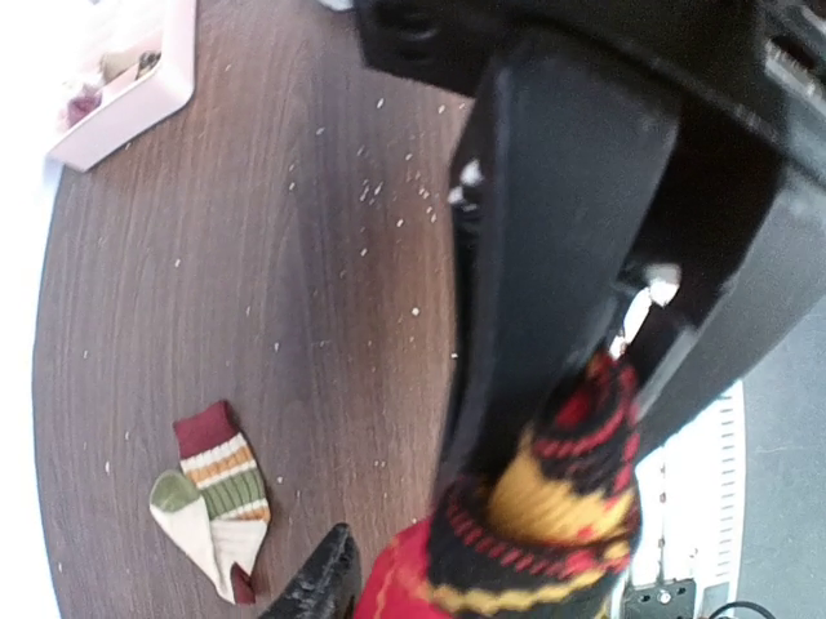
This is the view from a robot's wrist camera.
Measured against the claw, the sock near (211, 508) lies left.
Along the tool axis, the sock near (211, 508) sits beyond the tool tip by nineteen centimetres.
